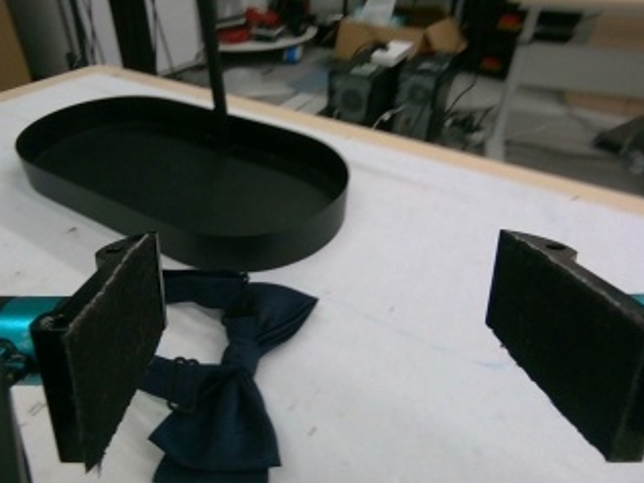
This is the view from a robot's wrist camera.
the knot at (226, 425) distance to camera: 17.9 cm
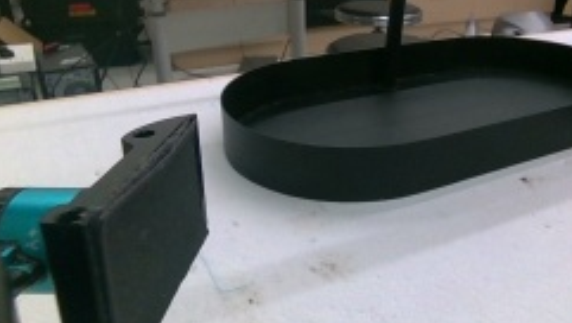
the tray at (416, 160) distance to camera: 25.3 cm
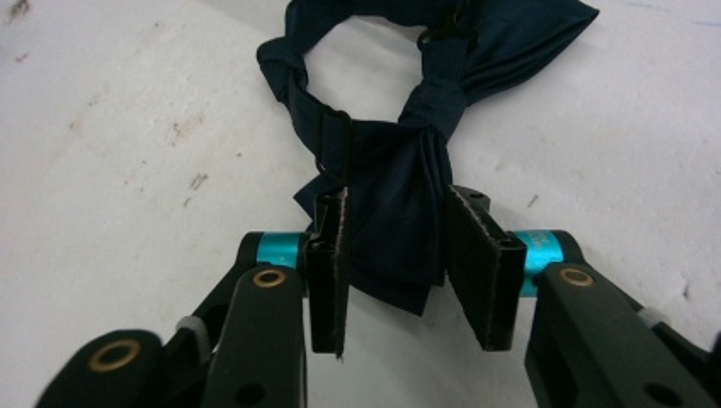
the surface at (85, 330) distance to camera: 14.7 cm
